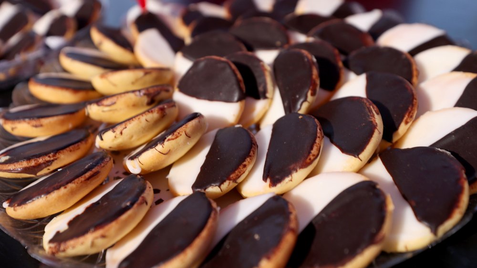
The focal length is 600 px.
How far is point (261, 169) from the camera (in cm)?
36.0
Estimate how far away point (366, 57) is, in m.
0.439
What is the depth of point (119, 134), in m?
0.370
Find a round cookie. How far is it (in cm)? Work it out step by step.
Location: (59, 188)
Edge pixels: (8, 214), (112, 160)
Span in pixels = sqrt((112 - 8)^2 + (214 - 160)^2) = 117 px
Real span: about 6.8 cm
Distance = focal length * real span / span in pixels = 600 * 6.8 / 117 = 34.9 cm
